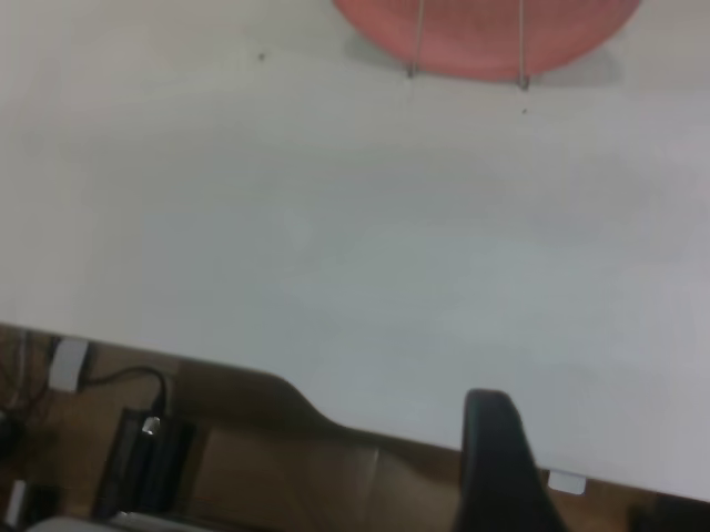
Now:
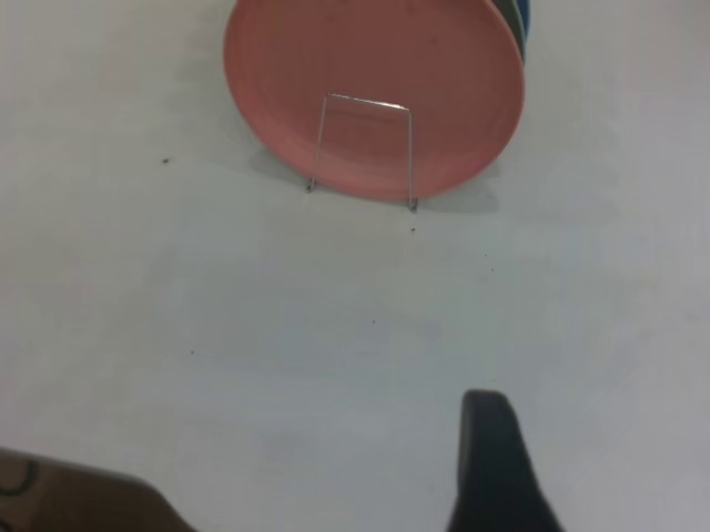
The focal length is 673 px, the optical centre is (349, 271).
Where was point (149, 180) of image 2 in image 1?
[246, 79]
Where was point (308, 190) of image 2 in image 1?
[409, 75]
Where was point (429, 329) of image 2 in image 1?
[545, 222]
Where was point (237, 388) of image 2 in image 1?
[354, 291]
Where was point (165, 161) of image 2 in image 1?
[261, 56]
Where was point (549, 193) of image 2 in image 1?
[681, 53]
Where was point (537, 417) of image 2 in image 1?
[661, 308]
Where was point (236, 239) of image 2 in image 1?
[339, 138]
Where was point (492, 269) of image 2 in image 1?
[613, 150]
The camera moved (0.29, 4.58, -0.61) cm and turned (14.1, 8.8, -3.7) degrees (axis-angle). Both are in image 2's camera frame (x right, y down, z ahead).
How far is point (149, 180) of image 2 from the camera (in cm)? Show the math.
In image 1: (246, 79)
Lens distortion: small
With the camera's turn undone = (246, 79) rotated by (-14.1, -8.8, 3.7) degrees = (150, 237)
Parallax in y = 237 − 180 = 57 px
Pixels from centre = 237 − 271 = -34 px
Depth = (focal length × move down − pixels from centre × move ahead) ÷ parallax = (673 × 4.58 − (-34) × (-0.61)) ÷ 57 = (3082.34 − 20.74) ÷ 57 = 3061.6 ÷ 57 = 53.7 cm
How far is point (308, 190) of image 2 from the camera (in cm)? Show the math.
In image 1: (409, 75)
Lens distortion: small
With the camera's turn undone = (409, 75) rotated by (-14.1, -8.8, 3.7) degrees = (311, 247)
Parallax in y = 247 − 190 = 57 px
Pixels from centre = 247 − 271 = -24 px
Depth = (focal length × move down − pixels from centre × move ahead) ÷ parallax = (673 × 4.58 − (-24) × (-0.61)) ÷ 57 = (3082.34 − 14.64) ÷ 57 = 3067.7 ÷ 57 = 53.8 cm
